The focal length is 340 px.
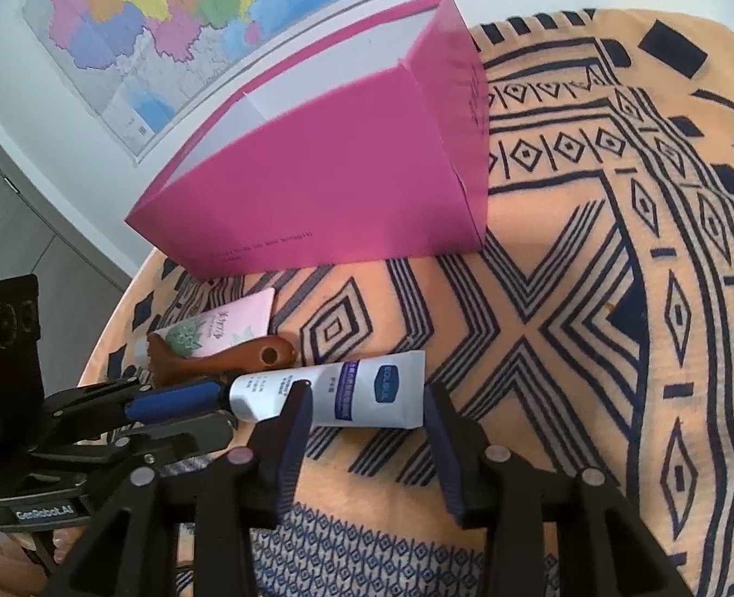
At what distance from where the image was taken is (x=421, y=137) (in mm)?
120

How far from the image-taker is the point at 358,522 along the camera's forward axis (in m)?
0.115

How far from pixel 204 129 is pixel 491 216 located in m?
0.330

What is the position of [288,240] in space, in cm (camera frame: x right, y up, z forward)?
(-5.0, 3.8, 21.0)

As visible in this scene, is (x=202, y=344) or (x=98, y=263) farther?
(x=98, y=263)

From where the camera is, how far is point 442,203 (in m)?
0.149

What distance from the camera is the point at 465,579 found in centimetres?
8.3

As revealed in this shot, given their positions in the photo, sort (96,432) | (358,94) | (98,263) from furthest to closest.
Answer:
(98,263) → (96,432) → (358,94)

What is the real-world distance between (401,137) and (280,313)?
14.2 cm

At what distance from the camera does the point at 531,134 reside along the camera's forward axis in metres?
0.204

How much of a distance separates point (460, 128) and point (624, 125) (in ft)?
0.481

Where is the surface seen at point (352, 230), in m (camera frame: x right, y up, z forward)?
(-0.008, 0.038, 0.185)

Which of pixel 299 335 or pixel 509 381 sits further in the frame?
pixel 299 335

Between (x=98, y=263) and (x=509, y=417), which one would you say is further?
(x=98, y=263)

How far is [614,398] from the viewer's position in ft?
0.309

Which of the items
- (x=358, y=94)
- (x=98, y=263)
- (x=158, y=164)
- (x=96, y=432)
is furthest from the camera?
(x=98, y=263)

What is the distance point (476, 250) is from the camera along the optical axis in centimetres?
17.0

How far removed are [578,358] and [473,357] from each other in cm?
4.6

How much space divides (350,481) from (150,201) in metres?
0.232

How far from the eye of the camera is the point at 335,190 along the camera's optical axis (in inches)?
6.28

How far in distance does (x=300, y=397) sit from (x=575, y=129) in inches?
9.64

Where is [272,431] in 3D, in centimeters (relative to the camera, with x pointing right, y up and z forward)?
(-2.6, -3.7, 8.5)

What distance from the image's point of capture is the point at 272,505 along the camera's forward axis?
0.205ft
